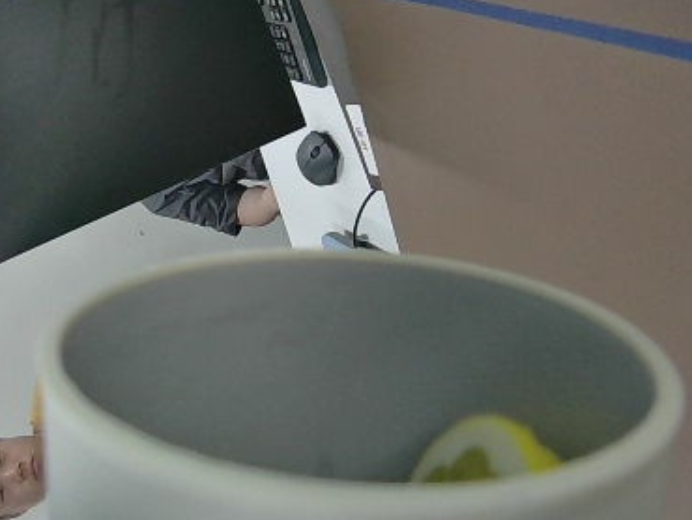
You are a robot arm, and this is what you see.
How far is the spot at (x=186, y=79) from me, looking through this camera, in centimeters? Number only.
77.5

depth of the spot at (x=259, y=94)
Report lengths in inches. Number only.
31.7

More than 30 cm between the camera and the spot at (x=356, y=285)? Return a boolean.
false

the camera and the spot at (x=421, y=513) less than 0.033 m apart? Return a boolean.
false

